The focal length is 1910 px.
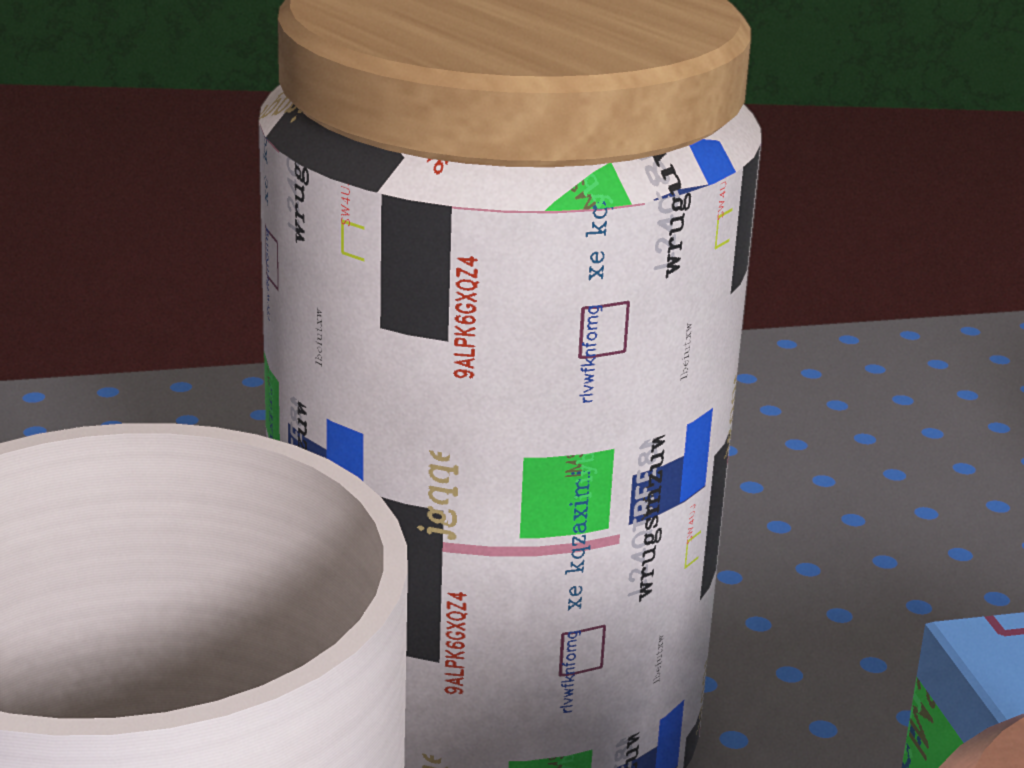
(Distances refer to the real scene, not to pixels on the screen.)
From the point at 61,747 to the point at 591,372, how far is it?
0.13 metres

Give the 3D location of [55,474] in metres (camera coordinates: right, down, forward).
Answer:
(-0.064, 0.013, 0.267)

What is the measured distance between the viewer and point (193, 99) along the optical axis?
282.8 cm

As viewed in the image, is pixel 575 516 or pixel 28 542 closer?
pixel 28 542

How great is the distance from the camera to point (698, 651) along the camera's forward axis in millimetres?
366

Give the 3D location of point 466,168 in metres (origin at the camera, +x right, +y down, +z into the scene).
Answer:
(-0.007, -0.034, 0.300)

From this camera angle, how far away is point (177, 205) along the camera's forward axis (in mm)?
2455

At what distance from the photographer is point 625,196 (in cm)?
30.2

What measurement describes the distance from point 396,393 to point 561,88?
0.06m

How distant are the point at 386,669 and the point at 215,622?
5.7cm

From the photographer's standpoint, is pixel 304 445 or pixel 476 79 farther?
pixel 304 445

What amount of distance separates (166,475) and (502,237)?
0.217 feet

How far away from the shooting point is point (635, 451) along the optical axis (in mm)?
325

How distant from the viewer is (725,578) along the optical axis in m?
0.45

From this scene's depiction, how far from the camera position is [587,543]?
1.079 feet

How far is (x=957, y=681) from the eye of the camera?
267 millimetres

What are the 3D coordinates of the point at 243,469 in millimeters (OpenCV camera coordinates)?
(-38, 12, 269)

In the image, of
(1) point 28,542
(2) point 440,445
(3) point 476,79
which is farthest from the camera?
(2) point 440,445

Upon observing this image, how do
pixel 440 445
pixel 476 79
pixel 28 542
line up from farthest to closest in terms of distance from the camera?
pixel 440 445 > pixel 476 79 > pixel 28 542

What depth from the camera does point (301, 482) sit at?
264 millimetres

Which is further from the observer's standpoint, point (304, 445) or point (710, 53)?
point (304, 445)

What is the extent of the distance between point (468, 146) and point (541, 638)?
3.57 inches
